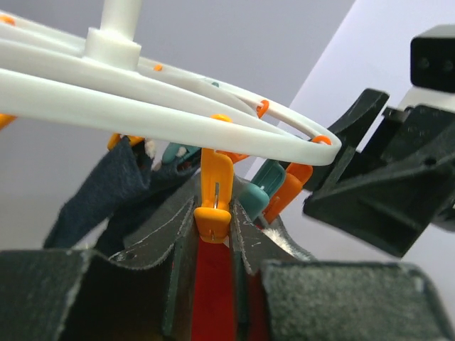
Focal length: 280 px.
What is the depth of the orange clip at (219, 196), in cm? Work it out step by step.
Actual size ≈ 1.5 cm
Edges: (201, 194), (231, 198)
Size in pixels = √((231 − 201)² + (198 − 194)²) = 30 px
Distance from the camera = focal length × actual size ÷ size in pixels = 280 × 1.5 ÷ 30 = 14.0 cm
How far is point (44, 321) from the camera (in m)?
0.030
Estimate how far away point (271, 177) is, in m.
0.162
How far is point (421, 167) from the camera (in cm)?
16.5
